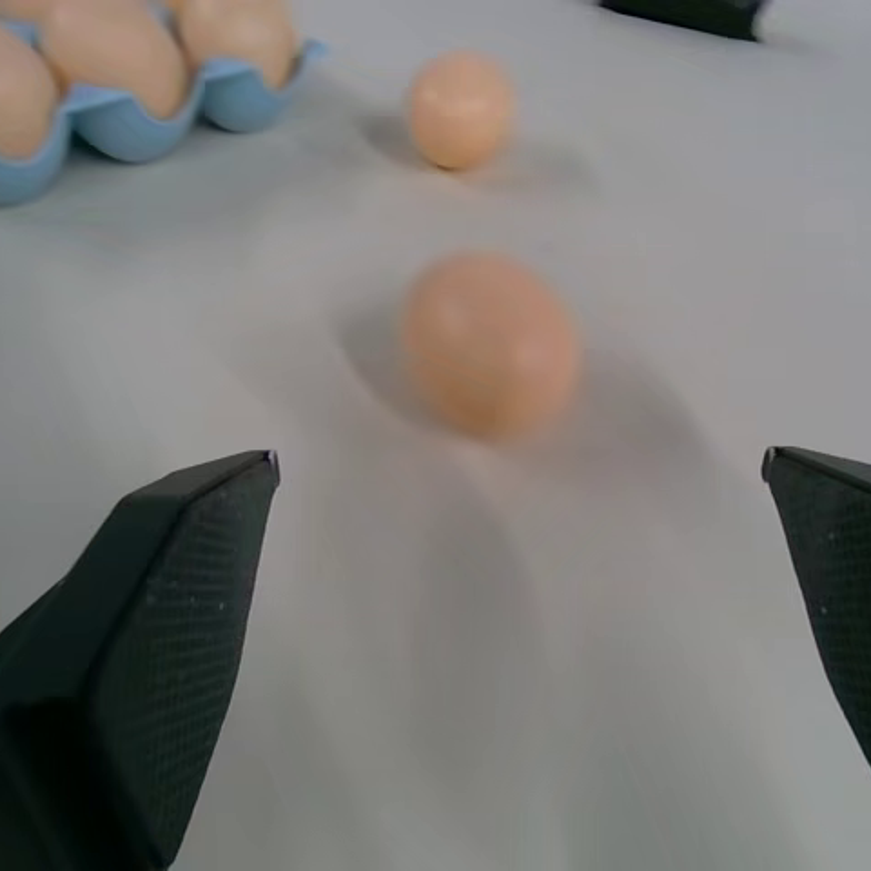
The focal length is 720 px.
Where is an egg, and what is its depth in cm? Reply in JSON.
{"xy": [489, 340], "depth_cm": 15.8}
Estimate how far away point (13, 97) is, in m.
0.198
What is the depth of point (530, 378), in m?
0.161
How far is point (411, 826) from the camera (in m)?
0.112
